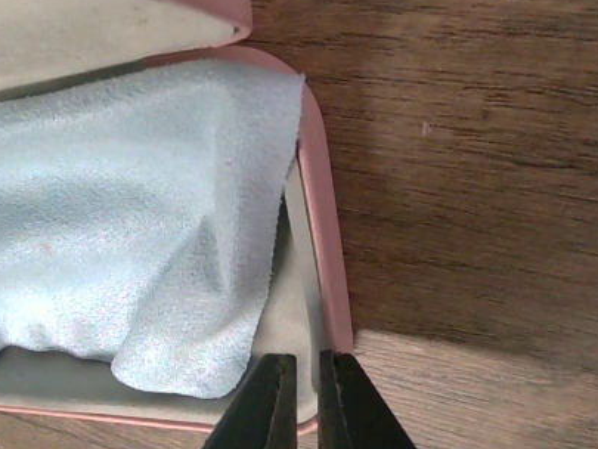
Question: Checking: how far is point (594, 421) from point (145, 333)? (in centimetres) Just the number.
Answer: 8.3

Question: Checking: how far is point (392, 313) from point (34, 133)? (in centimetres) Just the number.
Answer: 7.3

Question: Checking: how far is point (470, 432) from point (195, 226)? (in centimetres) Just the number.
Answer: 6.5

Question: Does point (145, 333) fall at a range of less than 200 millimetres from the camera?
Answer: yes

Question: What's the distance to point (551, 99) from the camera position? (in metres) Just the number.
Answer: 0.086

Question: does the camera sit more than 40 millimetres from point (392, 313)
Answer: yes

